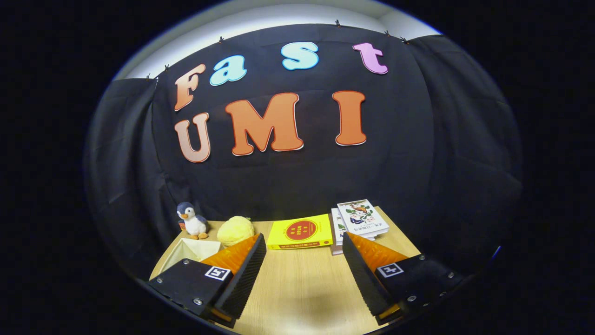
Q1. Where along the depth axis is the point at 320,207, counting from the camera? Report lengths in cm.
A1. 78.6cm.

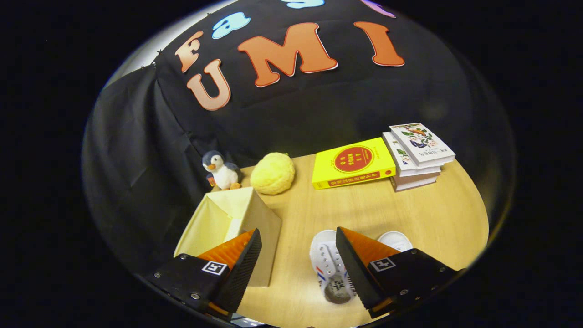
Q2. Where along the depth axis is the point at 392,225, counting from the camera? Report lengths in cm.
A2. 28.5cm.

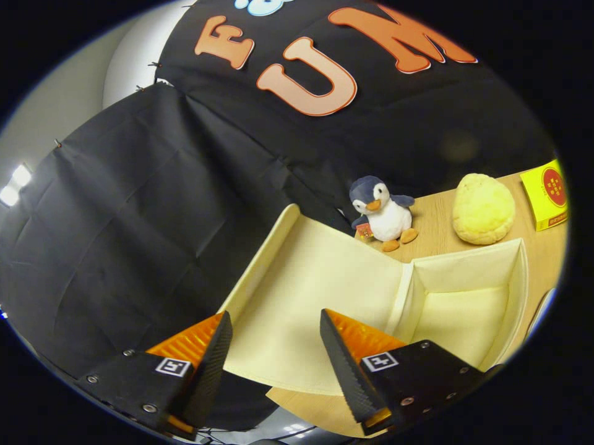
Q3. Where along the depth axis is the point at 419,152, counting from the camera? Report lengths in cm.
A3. 53.8cm.

